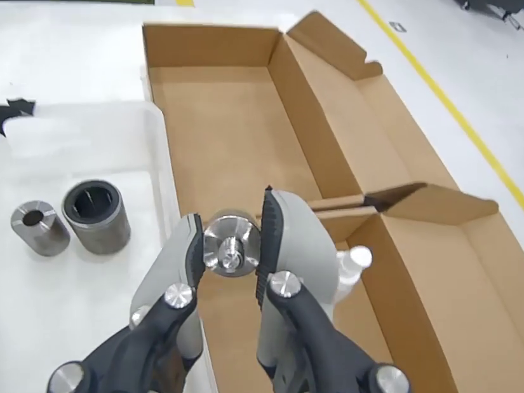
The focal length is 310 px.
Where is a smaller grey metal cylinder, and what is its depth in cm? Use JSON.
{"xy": [40, 226], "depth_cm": 27.6}
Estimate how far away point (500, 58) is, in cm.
244.6
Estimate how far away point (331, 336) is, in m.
0.076
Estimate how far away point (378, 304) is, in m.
0.342
